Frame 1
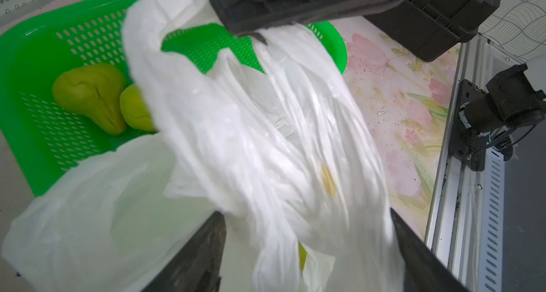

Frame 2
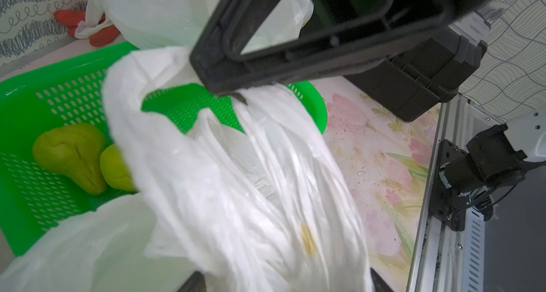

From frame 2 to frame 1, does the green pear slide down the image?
no
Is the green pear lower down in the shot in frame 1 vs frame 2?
no
